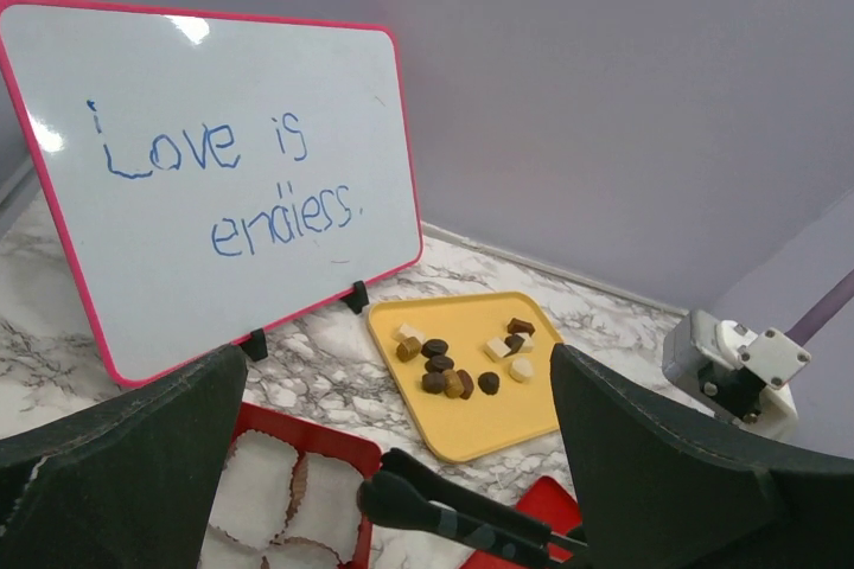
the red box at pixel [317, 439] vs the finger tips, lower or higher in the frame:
lower
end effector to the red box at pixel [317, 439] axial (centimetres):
10.9
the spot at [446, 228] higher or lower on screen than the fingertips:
higher
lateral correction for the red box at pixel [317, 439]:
left
